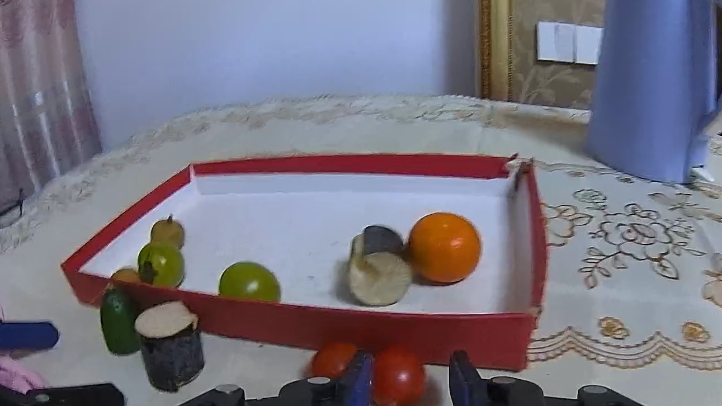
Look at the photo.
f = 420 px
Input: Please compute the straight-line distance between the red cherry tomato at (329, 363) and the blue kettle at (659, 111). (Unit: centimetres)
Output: The distance is about 37.3 cm.
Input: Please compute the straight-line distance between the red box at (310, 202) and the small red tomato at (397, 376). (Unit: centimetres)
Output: The distance is about 21.3 cm.
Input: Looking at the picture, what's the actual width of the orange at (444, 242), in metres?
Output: About 0.041 m.
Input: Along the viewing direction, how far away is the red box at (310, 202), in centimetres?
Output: Somewhere near 34.0 cm.
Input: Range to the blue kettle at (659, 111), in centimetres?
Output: About 33.6 cm from the camera.
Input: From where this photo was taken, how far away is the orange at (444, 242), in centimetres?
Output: It's roughly 22.8 cm from the lens.
